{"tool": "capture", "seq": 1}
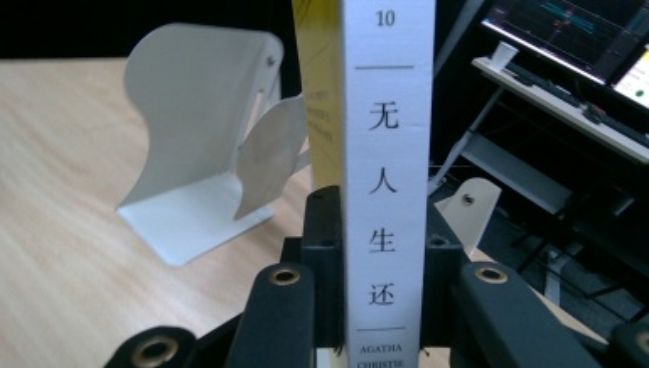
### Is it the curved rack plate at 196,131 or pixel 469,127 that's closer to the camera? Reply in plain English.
Looks like the curved rack plate at 196,131.

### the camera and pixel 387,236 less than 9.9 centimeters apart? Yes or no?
yes

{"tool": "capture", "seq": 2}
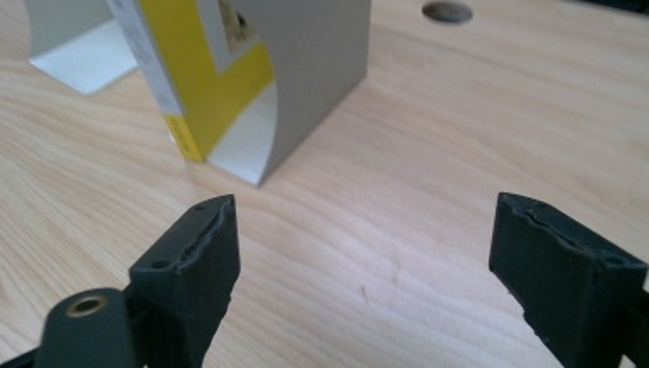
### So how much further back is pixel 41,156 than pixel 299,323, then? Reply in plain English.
Pixel 41,156 is 7.4 centimeters farther back.

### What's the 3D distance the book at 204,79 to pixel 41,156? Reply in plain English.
Best guess: 13.2 centimeters.

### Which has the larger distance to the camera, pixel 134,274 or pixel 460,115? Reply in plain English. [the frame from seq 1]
Pixel 460,115, by depth.

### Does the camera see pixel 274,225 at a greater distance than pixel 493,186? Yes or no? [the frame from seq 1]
yes

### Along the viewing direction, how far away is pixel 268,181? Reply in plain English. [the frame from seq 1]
Looks like 37.4 centimeters.

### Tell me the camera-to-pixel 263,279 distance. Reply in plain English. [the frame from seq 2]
That's 19.1 centimeters.

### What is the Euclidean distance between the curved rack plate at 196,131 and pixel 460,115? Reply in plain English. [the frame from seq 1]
That's roughly 187.5 centimeters.

